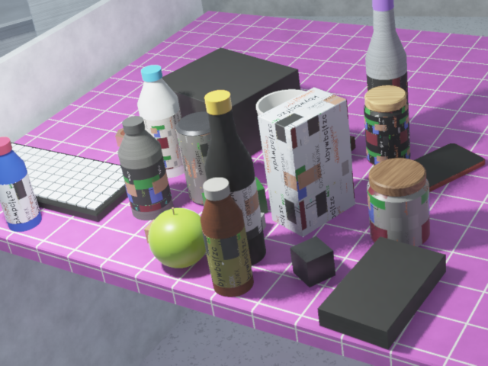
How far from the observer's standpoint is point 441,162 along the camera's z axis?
4.051ft

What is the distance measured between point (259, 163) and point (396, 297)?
41.1 centimetres

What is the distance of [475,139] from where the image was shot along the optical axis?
129.2cm

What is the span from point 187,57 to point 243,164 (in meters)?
0.723

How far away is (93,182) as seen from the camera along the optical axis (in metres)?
1.303

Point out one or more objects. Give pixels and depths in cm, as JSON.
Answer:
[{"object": "keyboard", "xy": [73, 182], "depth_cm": 131.1}, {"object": "bottle", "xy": [226, 240], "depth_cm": 100.8}]

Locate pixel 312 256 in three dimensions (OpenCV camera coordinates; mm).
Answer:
(83, 89, 1037)

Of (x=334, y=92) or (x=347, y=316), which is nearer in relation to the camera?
(x=347, y=316)

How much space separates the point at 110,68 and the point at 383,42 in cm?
67.3

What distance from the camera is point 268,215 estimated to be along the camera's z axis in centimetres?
119.4

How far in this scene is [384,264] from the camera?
1.022 meters

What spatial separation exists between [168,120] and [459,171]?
16.79 inches

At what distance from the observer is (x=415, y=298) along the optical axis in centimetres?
97.2

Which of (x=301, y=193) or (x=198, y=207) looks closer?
(x=301, y=193)

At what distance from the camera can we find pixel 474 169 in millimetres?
1219

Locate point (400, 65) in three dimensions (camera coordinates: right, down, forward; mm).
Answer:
(227, -169, 1240)

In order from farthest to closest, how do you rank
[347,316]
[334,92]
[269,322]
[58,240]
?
[334,92] > [58,240] > [269,322] > [347,316]

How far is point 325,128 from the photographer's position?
3.594 ft
